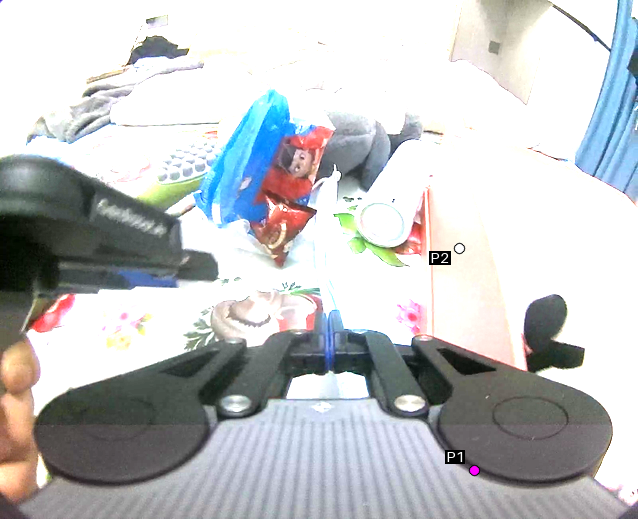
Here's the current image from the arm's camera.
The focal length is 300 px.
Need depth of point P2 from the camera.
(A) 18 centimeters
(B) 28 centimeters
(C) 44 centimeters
(A) 18 centimeters
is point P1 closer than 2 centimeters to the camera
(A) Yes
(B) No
(B) No
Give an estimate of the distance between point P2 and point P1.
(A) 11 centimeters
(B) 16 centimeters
(B) 16 centimeters
